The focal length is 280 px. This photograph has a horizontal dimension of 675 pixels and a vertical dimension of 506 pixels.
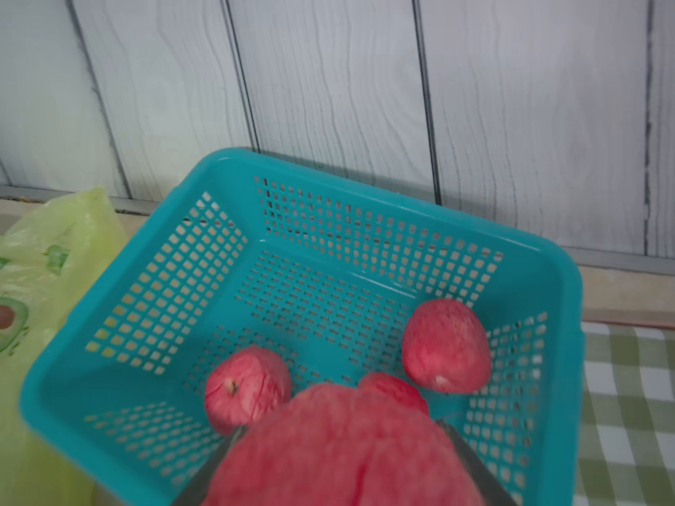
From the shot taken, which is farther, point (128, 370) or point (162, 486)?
point (128, 370)

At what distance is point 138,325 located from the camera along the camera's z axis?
26.3 cm

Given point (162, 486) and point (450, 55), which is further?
point (450, 55)

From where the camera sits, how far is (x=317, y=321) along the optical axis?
1.018ft

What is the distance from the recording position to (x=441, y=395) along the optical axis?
0.859 ft

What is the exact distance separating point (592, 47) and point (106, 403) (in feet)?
1.491

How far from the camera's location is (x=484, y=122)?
0.884 feet

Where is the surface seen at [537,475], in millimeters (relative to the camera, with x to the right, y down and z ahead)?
(117, 122, 157)

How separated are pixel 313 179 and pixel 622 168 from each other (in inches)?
11.40

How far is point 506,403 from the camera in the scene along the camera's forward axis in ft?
0.714

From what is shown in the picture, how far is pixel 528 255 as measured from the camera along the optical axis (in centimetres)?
22.3

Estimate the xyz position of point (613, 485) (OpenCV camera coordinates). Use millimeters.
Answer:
(217, 170, 207)

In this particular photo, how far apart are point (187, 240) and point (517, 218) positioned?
36.8cm

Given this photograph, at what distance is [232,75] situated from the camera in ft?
0.972

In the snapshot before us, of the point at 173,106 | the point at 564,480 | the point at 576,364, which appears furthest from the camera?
the point at 173,106

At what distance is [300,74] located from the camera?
0.284 meters

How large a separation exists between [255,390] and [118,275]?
0.145 metres
